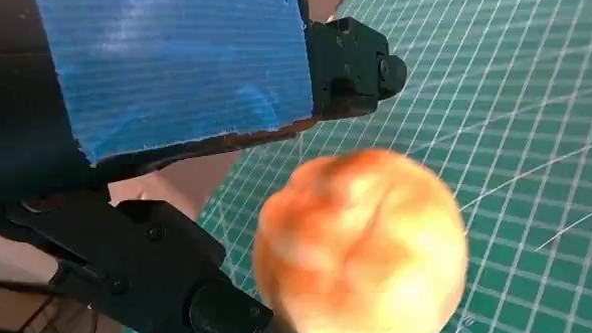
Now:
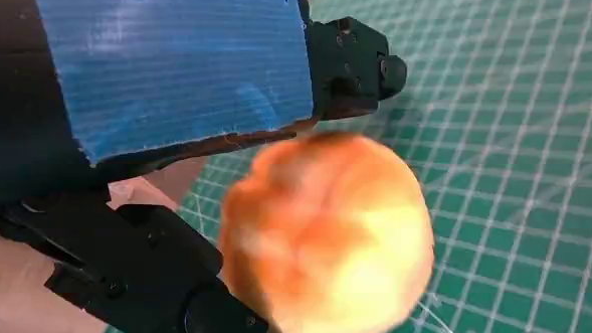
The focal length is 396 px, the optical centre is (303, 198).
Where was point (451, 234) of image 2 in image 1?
[483, 255]
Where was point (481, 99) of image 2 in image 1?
[511, 126]
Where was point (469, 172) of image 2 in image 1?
[501, 196]
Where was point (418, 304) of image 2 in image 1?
[449, 321]
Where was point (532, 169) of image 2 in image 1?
[562, 197]
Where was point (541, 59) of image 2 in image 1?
[570, 92]
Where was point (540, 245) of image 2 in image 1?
[572, 271]
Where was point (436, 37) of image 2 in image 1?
[465, 63]
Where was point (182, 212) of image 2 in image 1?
[203, 219]
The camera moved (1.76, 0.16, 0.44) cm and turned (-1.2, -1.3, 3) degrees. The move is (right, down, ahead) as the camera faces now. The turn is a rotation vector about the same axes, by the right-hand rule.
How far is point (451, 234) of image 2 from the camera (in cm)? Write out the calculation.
Match in image 1: (483, 255)
Lens distortion: small
With the camera's turn undone = (483, 255) rotated by (1.2, 1.3, -3) degrees = (496, 237)
Disparity in x = 496 − 451 = 45 px
Pixels from centre = 496 − 303 = 193 px
Depth = (focal length × move right − pixels from centre × move ahead) ÷ disparity = (396 × 1.76 − 193 × 0.44) ÷ 45 = (696.96 − 84.92) ÷ 45 = 612.04 ÷ 45 = 13.6 cm
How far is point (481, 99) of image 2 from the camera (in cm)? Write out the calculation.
Match in image 1: (511, 126)
Lens distortion: small
With the camera's turn undone = (511, 126) rotated by (1.2, 1.3, -3) degrees = (519, 105)
Disparity in x = 519 − 481 = 38 px
Pixels from centre = 519 − 303 = 216 px
Depth = (focal length × move right − pixels from centre × move ahead) ÷ disparity = (396 × 1.76 − 216 × 0.44) ÷ 38 = (696.96 − 95.04) ÷ 38 = 601.92 ÷ 38 = 15.8 cm
